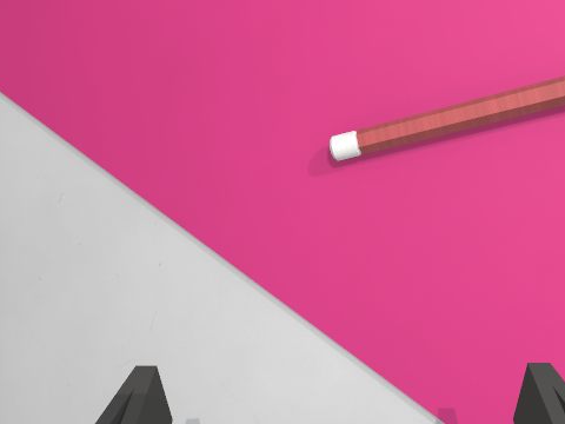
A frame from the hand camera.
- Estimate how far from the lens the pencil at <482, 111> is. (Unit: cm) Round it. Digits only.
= 15
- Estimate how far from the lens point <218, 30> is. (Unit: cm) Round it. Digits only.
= 20
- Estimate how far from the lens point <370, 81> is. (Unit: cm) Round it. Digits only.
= 18
